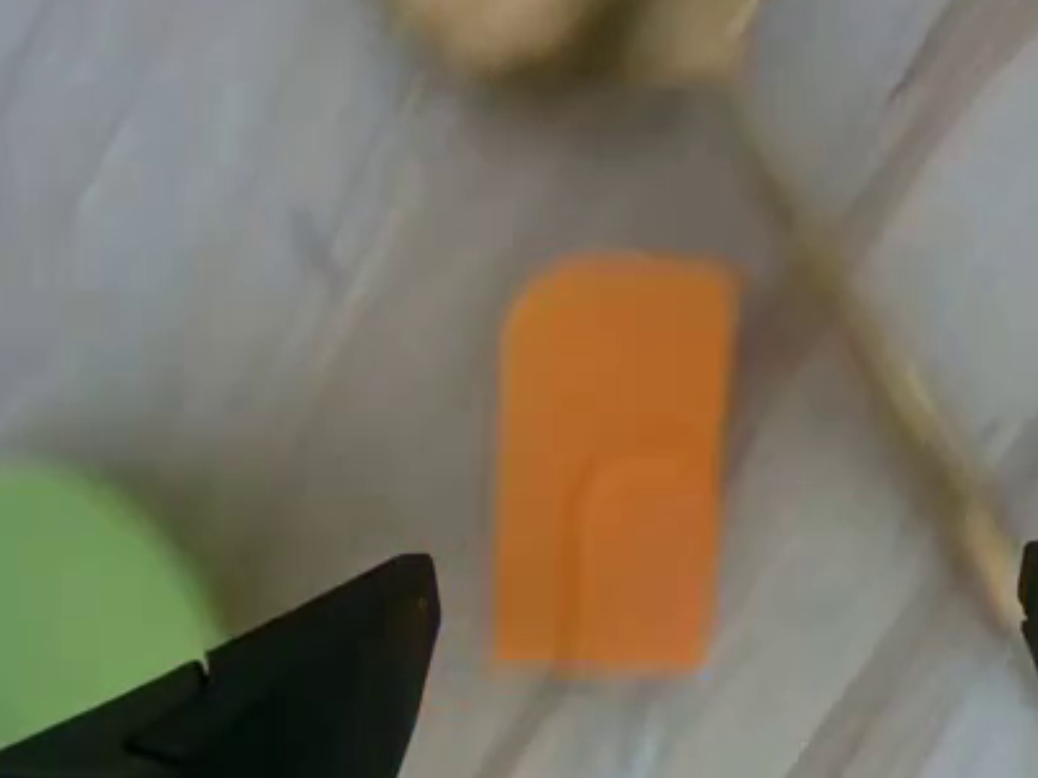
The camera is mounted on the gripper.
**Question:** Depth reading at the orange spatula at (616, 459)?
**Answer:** Its depth is about 4.6 in.

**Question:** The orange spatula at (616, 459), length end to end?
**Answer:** Roughly 2.4 in at its longest.

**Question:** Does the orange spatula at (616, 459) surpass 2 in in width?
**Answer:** No

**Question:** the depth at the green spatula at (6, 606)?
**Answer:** About 4.0 in from the camera.

